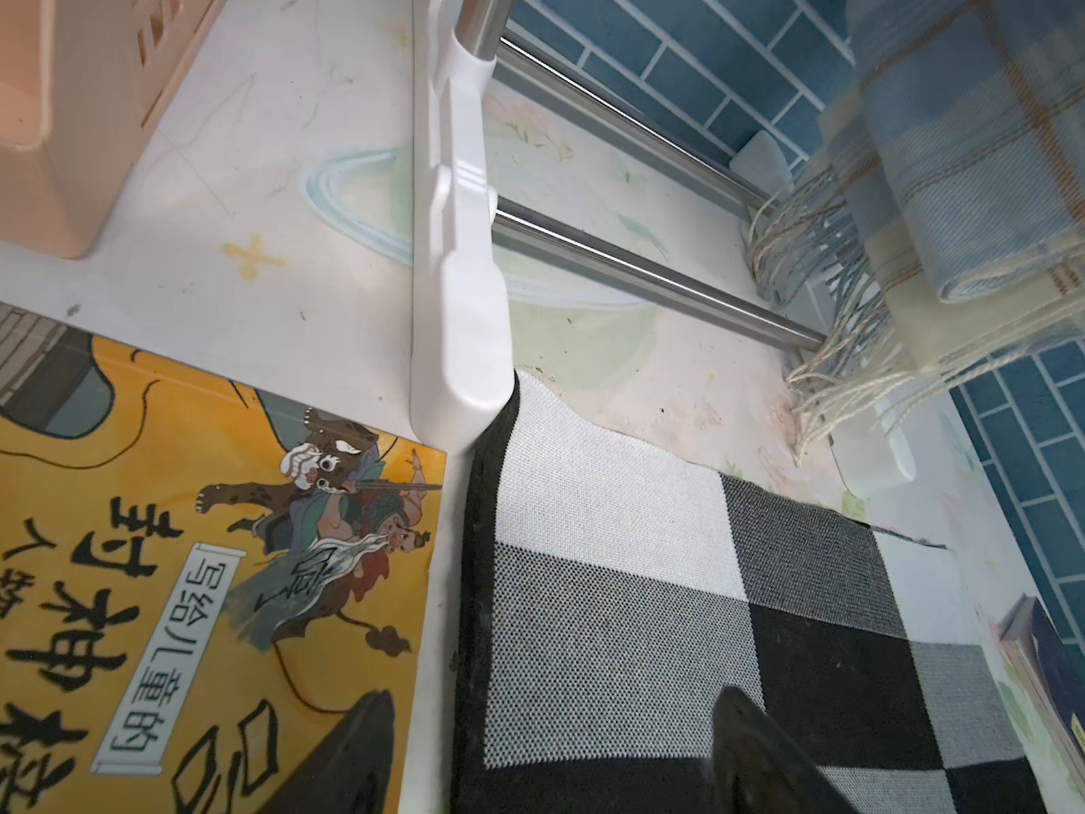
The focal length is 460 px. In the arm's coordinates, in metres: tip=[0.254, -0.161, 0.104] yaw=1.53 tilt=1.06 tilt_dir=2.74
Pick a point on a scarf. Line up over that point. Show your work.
Scarf: pixel (621, 599)
Spot straight below the gripper: (421, 697)
Gap right in the picture ≈ 0.088 m
Gap up in the picture ≈ 0.037 m
Picture right, in the arm's axes = (cos(yaw), sin(yaw)) = (cos(1.53), sin(1.53)) = (0.041, 0.999)
Picture up, in the arm's axes = (-sin(yaw), cos(yaw)) = (-0.999, 0.041)
Move = gap right × picture right + gap up × picture up = 0.088 × (0.041, 0.999) + 0.037 × (-0.999, 0.041) = (-0.033, 0.089) m
Target = tip + move = (0.254, -0.161) + (-0.033, 0.089) = (0.221, -0.072) m
Distance to move = √((-0.033)² + 0.089²) = 0.095 m
Lined up already (within 0.02 m)? 0.095 ≥ 0.02, so no
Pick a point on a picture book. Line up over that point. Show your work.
Picture book: pixel (89, 529)
Spot straight below the gripper: (421, 697)
Gap right in the picture ≈ -0.102 m
Gap up in the picture ≈ 0.040 m
Picture right, in the arm's axes = (cos(yaw), sin(yaw)) = (cos(1.53), sin(1.53)) = (0.041, 0.999)
Picture up, in the arm's axes = (-sin(yaw), cos(yaw)) = (-0.999, 0.041)
Move = gap right × picture right + gap up × picture up = -0.102 × (0.041, 0.999) + 0.040 × (-0.999, 0.041) = (-0.044, -0.100) m
Target = tip + move = (0.254, -0.161) + (-0.044, -0.100) = (0.210, -0.261) m
Distance to move = √((-0.044)² + (-0.100)²) = 0.109 m
Lined up already (within 0.02 m)? 0.109 ≥ 0.02, so no
